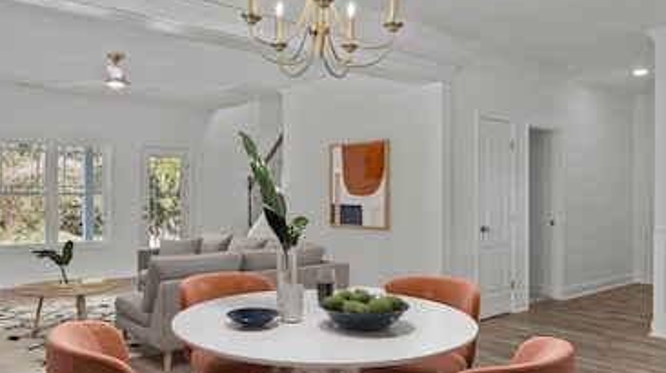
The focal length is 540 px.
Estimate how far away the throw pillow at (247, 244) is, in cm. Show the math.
Edges: (229, 243), (265, 243)
Actual size: about 39.2 cm
Apparent size = 265 - 229 = 36 px
Depth = focal length * actual size / apparent size = 540 * 39.2 / 36 = 588.0 cm
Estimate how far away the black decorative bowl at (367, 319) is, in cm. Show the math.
Edges: (325, 311), (408, 307)
Actual size: about 27.6 cm
Apparent size = sqrt((408 - 325)^2 + (311 - 307)^2) = 83 px
Depth = focal length * actual size / apparent size = 540 * 27.6 / 83 = 179.6 cm
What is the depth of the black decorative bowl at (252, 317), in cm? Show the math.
Edges: (226, 316), (278, 316)
Actual size: about 18.4 cm
Apparent size = 278 - 226 = 52 px
Depth = focal length * actual size / apparent size = 540 * 18.4 / 52 = 191.1 cm
